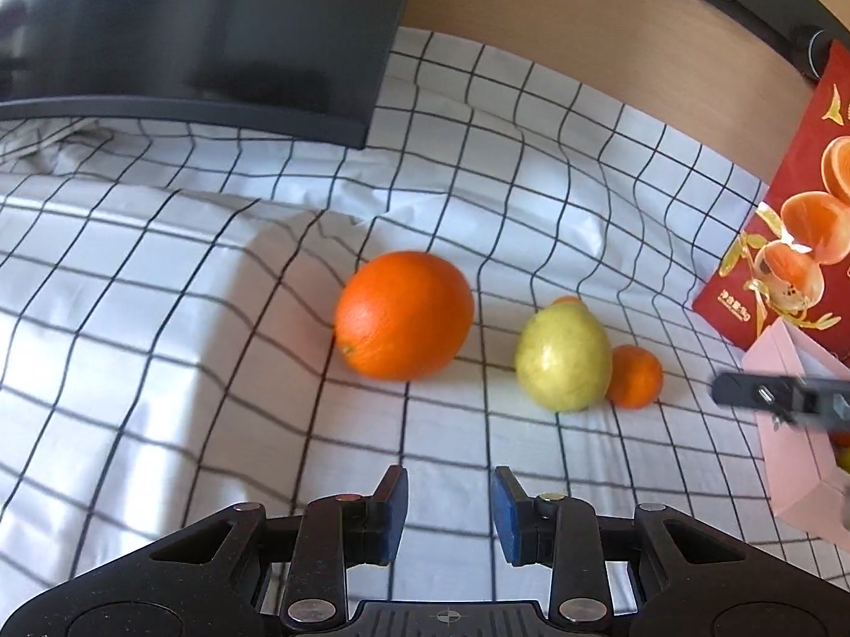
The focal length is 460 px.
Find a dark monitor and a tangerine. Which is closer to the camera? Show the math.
Dark monitor: pixel (200, 40), depth ≈ 21.0 cm
Tangerine: pixel (635, 377), depth ≈ 28.6 cm
Depths: 21.0 < 28.6
Closer: dark monitor
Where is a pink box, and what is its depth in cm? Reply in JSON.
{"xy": [809, 452], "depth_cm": 26.4}
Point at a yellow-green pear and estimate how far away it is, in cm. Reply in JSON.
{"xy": [563, 357], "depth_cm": 25.2}
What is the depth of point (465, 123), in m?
0.339
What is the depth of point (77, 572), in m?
0.128
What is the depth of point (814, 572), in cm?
24.8
